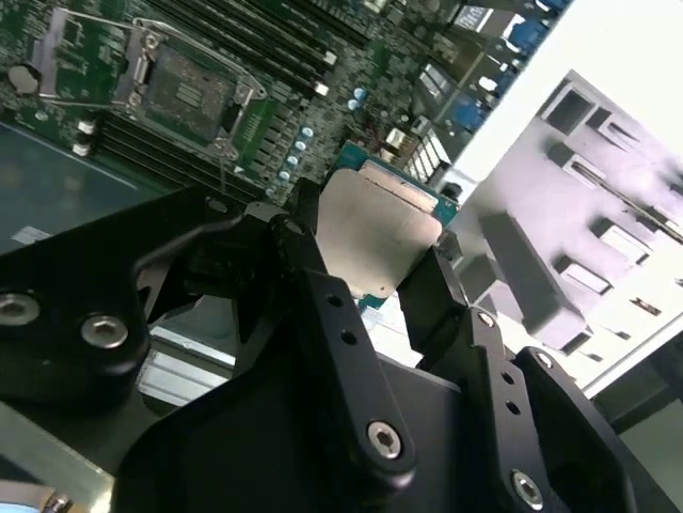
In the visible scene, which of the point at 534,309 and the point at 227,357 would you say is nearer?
the point at 534,309

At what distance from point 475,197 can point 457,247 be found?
4.8 cm

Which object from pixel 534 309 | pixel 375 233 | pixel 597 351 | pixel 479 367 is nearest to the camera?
pixel 479 367

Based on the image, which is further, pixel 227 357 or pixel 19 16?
pixel 227 357

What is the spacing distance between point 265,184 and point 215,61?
3.99 inches

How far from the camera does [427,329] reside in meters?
0.136

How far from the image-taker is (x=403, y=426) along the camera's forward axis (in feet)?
0.221

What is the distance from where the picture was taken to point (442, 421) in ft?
0.270

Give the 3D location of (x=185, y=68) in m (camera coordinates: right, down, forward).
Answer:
(-0.115, -0.137, 0.312)

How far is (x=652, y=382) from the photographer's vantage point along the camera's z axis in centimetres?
165.2

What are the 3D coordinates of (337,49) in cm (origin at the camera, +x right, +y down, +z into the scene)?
(-0.2, -14.7, 30.4)

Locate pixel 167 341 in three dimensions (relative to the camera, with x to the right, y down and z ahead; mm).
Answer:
(-192, 98, 468)

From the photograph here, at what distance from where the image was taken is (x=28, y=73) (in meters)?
0.312

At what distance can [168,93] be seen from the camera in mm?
321

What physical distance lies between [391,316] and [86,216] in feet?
0.985

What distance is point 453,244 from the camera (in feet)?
1.237

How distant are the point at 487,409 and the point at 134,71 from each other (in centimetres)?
33.2

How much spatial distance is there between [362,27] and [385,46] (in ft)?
0.070

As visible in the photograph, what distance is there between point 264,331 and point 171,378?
452mm

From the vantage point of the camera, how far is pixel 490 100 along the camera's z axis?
0.207 meters

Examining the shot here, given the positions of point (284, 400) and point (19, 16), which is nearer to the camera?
point (284, 400)

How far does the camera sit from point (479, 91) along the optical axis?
210 millimetres

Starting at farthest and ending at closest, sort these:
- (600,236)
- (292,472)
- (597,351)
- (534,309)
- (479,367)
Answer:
(597,351)
(600,236)
(534,309)
(479,367)
(292,472)
